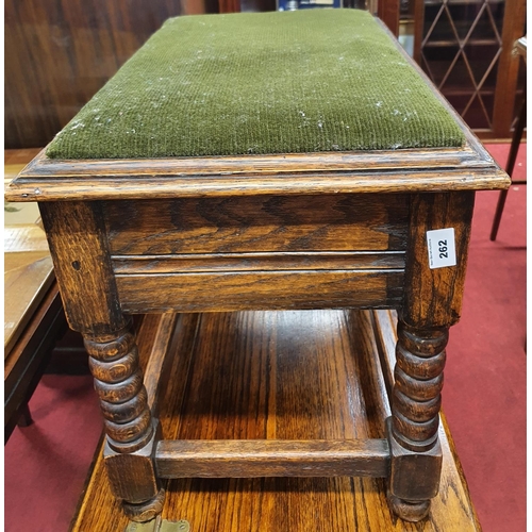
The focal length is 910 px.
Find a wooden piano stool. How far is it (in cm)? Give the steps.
Location: (264, 227)
Edges: (264, 14), (264, 474)
Size in the image = 474 − 14 = 460 px
Physical size ≈ 44.6 cm
Distance from the camera = focal length × physical size ÷ size in the image = 910 × 44.6 ÷ 460 = 88.2 cm
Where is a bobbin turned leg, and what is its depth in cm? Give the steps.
Location: (425, 352)
Edges: (405, 518), (447, 193)
Size in the image = √((447 − 405)² + (518 − 193)²) = 328 px
Physical size ≈ 33.4 cm
Distance from the camera = focal length × physical size ÷ size in the image = 910 × 33.4 ÷ 328 = 92.7 cm
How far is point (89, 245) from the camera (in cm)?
87.5
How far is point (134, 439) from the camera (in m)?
0.988
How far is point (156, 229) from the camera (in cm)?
87.3
